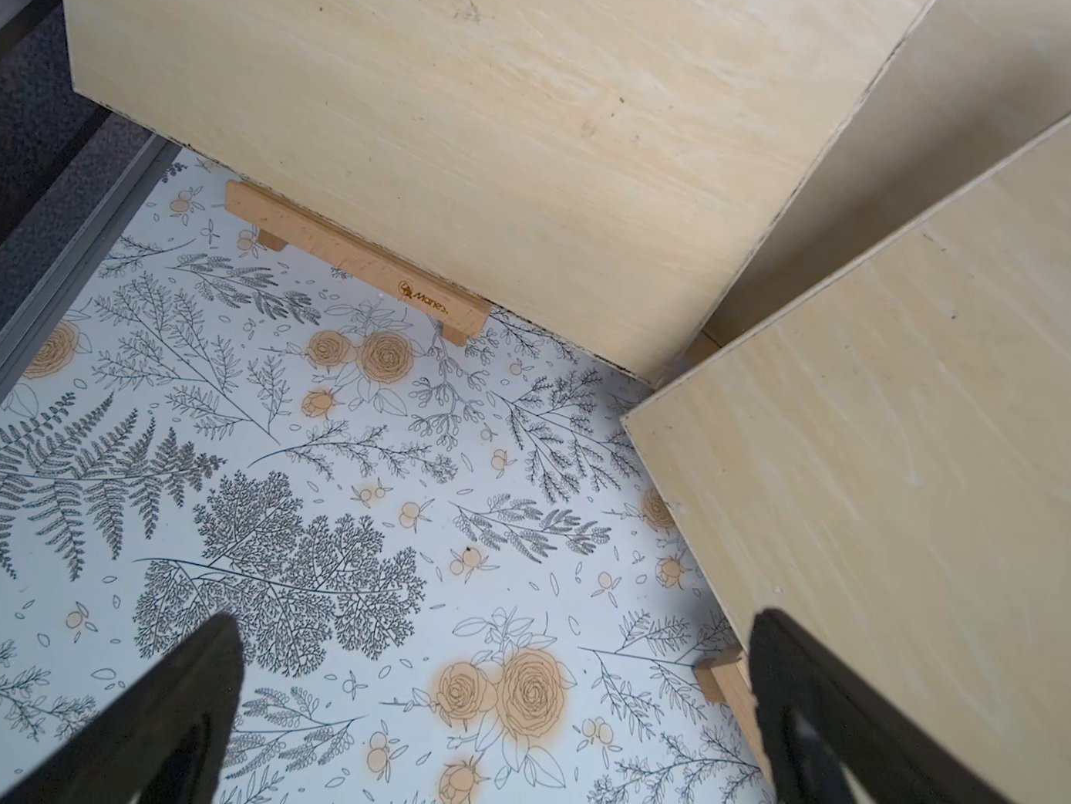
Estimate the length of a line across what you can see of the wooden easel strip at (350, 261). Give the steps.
Physical span ≈ 19.0 cm
Opposite edges: (225, 198), (481, 327)
Span in the image = √((481 - 225)² + (327 - 198)²) = 287 px
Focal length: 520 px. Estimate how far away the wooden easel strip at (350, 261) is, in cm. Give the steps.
Distance = focal length × physical span / span in the image = 520 × 19.0 / 287 = 34.4 cm
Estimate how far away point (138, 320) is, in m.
0.354
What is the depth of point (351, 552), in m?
0.318
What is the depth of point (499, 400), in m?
0.383
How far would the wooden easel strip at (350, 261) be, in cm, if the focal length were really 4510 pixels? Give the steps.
Distance = focal length × physical span / span in the image = 4510 × 19.0 / 287 = 298.6 cm
